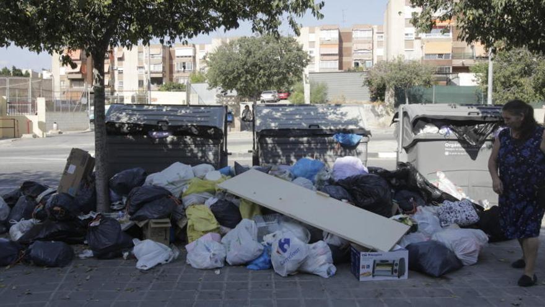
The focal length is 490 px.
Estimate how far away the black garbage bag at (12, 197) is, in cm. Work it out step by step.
Edges: (5, 201), (20, 189)
Real span ≈ 24.3 cm
Span in the image = √((20 − 5)² + (201 − 189)²) = 19 px
Distance = focal length × real span ÷ span in the image = 490 × 24.3 ÷ 19 = 626.7 cm
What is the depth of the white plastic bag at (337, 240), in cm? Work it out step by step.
Edges: (322, 234), (349, 245)
Real span ≈ 25.3 cm
Span in the image = √((349 − 322)² + (245 − 234)²) = 29 px
Distance = focal length × real span ÷ span in the image = 490 × 25.3 ÷ 29 = 427.5 cm
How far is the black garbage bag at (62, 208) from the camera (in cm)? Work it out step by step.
Edges: (44, 207), (79, 207)
Real span ≈ 34.7 cm
Span in the image = 79 − 44 = 35 px
Distance = focal length × real span ÷ span in the image = 490 × 34.7 ÷ 35 = 485.8 cm
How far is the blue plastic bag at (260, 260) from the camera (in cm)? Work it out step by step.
Edges: (246, 266), (272, 266)
Real span ≈ 22.8 cm
Span in the image = 272 − 246 = 26 px
Distance = focal length × real span ÷ span in the image = 490 × 22.8 ÷ 26 = 429.7 cm
